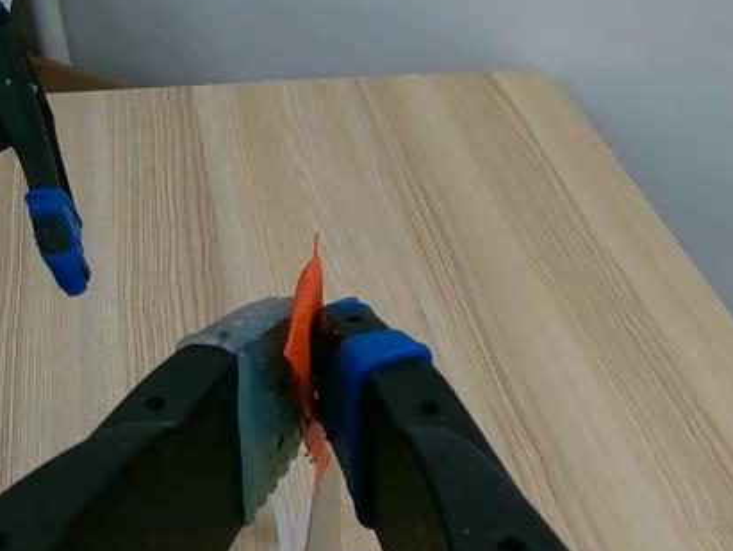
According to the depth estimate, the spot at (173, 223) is 22.4 inches from the camera.
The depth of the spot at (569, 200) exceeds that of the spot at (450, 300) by 3.7 inches.
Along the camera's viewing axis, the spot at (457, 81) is 29.6 inches out.
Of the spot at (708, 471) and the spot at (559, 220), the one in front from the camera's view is the spot at (708, 471).
